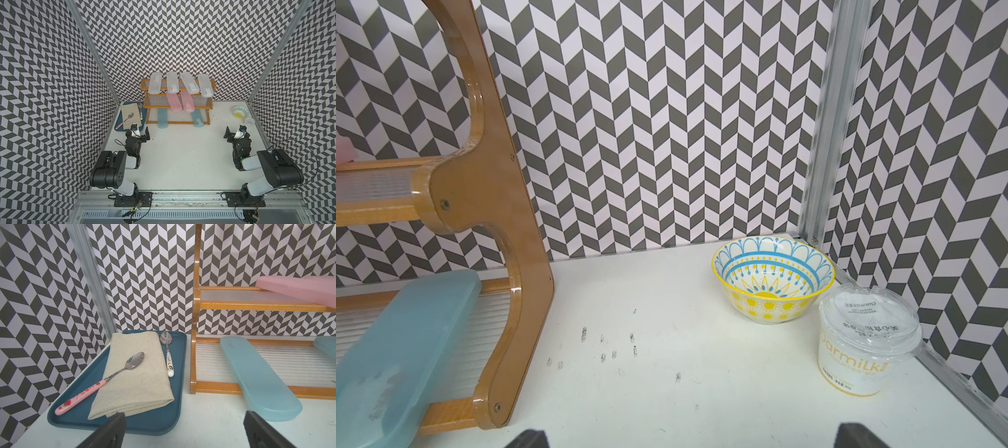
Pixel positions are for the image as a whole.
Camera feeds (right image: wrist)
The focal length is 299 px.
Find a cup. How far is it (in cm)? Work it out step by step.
Position in the image: (867, 341)
Edges: (822, 374), (897, 295)
Size in pixels = sqrt((897 - 822)**2 + (374 - 295)**2) = 109 px
Physical size ~ 8.7 cm
Distance from the camera = focal length * physical size / size in pixels = 299 * 8.7 / 109 = 23.9 cm
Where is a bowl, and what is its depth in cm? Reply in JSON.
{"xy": [774, 277], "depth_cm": 36.3}
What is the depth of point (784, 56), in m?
0.41
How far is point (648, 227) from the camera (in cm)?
50.4
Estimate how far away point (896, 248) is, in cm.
37.6
